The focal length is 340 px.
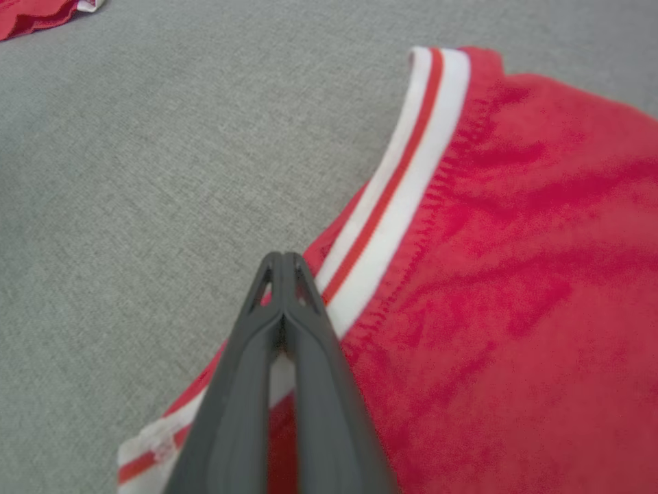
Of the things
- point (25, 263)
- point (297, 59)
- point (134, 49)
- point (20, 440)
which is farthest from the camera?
point (134, 49)

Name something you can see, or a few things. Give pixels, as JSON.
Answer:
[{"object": "garment", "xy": [534, 274]}]

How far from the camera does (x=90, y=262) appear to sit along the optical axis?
125mm

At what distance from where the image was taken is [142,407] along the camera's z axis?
0.10 m

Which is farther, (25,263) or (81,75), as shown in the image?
(81,75)

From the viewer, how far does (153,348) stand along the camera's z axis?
0.355 ft

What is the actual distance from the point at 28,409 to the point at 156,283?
6.4 cm

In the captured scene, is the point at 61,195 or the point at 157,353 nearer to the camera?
the point at 157,353

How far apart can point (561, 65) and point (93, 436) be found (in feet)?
0.75

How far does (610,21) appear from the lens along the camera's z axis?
16.4cm

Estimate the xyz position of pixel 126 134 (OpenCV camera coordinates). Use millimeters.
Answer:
(-99, -55, 151)

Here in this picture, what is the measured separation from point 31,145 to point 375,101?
0.18 metres

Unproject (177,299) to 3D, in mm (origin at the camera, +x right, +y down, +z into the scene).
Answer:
(-54, 19, 114)

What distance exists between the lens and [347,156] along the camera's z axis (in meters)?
0.13

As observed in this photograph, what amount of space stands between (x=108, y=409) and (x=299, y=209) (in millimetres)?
95

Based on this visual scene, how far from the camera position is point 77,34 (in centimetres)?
20.2

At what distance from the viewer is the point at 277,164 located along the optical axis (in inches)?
5.26

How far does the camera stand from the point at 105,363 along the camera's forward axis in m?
0.11
